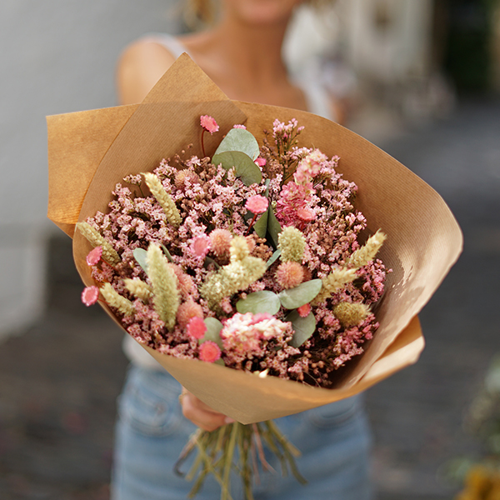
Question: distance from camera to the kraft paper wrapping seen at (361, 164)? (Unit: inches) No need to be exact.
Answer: around 33 inches

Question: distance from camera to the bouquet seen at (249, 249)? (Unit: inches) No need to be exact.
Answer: around 30 inches

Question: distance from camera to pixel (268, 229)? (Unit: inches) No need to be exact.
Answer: around 32 inches

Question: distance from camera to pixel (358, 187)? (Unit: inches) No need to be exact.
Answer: around 33 inches

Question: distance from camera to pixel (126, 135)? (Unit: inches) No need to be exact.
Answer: around 32 inches

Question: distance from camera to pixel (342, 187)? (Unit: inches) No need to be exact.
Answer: around 33 inches

